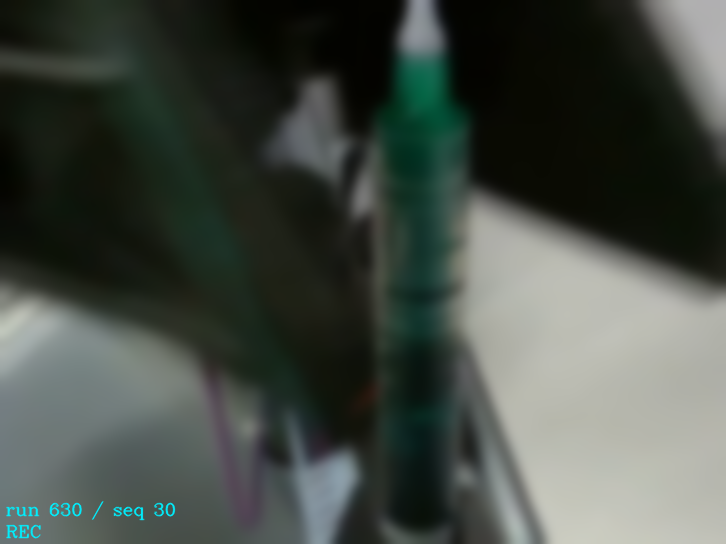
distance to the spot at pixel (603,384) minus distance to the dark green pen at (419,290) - 0.338 m
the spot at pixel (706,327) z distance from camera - 0.408 m
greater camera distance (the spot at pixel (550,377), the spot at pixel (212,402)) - The spot at pixel (212,402)
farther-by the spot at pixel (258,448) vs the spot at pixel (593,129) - 0.465 m
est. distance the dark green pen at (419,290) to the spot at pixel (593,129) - 0.032 m
